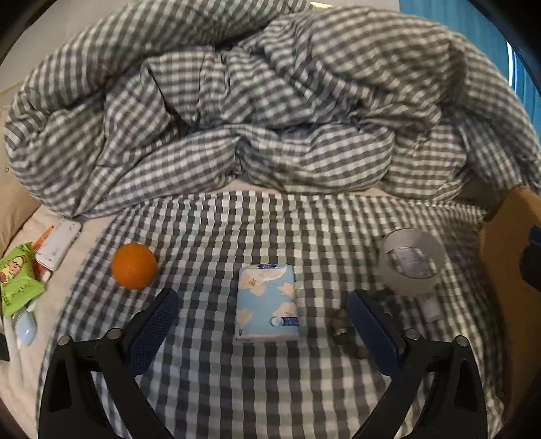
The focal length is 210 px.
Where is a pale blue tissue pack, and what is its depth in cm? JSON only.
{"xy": [267, 316], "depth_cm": 16.1}
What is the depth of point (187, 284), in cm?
20.8
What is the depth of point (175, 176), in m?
0.27
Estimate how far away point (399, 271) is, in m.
0.21
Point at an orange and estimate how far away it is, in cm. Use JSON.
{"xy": [134, 265], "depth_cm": 19.1}
